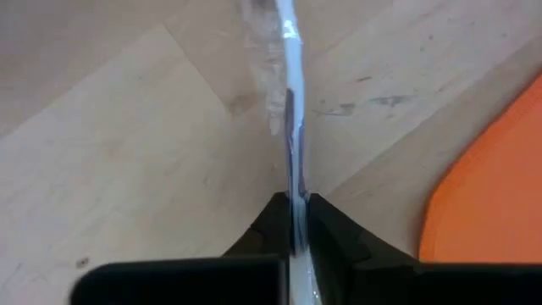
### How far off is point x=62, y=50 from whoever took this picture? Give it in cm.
Looks like 10 centimetres.

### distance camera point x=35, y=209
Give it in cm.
It's 10 centimetres away.

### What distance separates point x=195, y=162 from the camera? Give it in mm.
That's 103 millimetres.

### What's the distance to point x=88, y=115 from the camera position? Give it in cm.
Its depth is about 10 centimetres.

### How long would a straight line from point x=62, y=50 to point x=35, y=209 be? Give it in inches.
About 2 inches.

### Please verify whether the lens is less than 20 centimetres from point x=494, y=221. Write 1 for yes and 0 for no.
1

